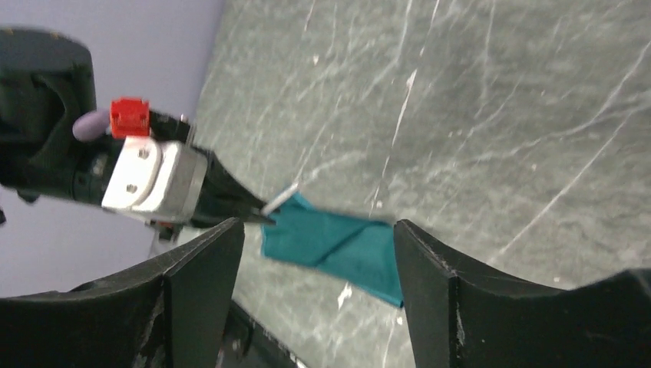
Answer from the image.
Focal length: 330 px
Looking at the cloth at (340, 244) and the white stick, the one closer to the robot's fingers is the white stick.
